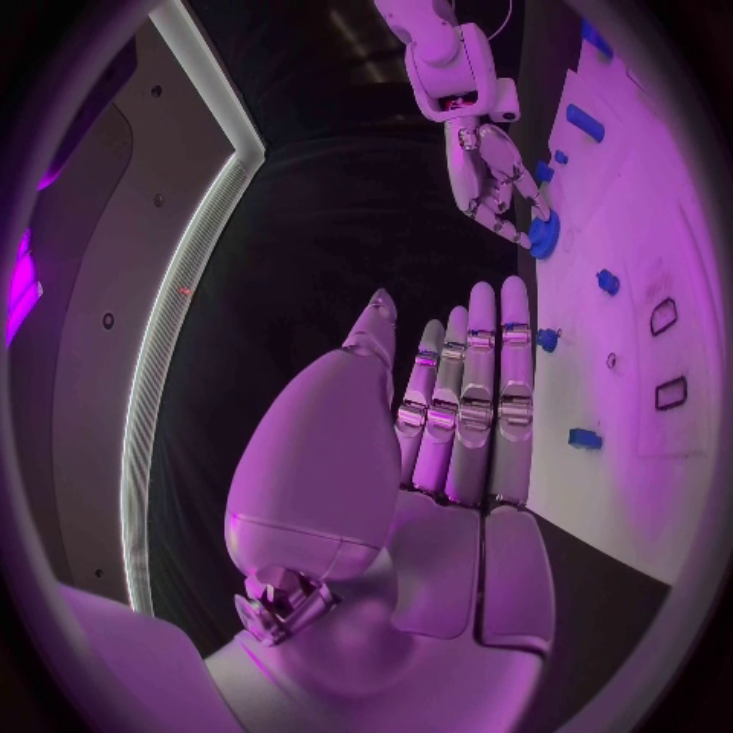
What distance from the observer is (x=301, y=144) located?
2.898ft

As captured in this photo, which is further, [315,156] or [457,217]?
[315,156]

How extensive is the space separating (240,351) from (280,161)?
91.9cm

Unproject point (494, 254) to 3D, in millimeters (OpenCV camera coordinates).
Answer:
(389, -289, 556)

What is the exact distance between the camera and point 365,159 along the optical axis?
2.413ft

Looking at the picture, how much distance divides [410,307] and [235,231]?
3.153 feet

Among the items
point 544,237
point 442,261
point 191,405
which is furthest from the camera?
point 191,405

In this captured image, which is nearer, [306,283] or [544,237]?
[544,237]

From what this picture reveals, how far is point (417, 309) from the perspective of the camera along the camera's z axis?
583 mm

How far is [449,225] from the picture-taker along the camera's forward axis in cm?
60.3

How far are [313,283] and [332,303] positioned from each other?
3.99 inches

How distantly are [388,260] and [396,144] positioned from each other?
0.533 m

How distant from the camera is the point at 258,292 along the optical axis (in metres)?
0.732

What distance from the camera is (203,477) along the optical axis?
65.8cm

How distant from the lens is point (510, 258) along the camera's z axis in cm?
54.8

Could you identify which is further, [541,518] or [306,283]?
[306,283]

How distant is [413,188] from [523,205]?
48.0cm

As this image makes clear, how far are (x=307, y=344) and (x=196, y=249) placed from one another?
0.901m

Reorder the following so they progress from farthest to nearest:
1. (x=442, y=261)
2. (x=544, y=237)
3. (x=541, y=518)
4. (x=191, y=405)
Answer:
(x=191, y=405) > (x=442, y=261) > (x=544, y=237) > (x=541, y=518)

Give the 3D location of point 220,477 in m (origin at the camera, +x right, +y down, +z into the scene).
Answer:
(-0.580, 0.337, 0.640)

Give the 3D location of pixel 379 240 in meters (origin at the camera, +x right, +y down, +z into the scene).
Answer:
(0.028, -0.341, 0.647)

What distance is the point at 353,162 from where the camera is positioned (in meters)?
0.748

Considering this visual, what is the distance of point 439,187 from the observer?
636mm
